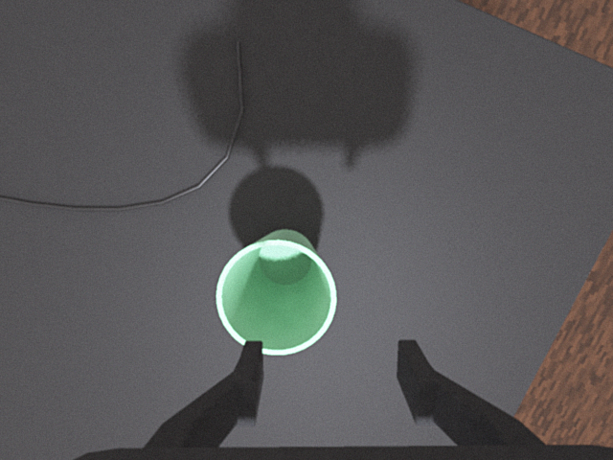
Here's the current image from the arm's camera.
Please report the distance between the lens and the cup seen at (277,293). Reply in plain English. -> The z-distance from the camera to the cup seen at (277,293) is 337 millimetres.
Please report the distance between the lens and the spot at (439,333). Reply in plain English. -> The z-distance from the camera to the spot at (439,333) is 368 millimetres.
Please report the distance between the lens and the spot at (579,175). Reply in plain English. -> The z-distance from the camera to the spot at (579,175) is 344 millimetres.
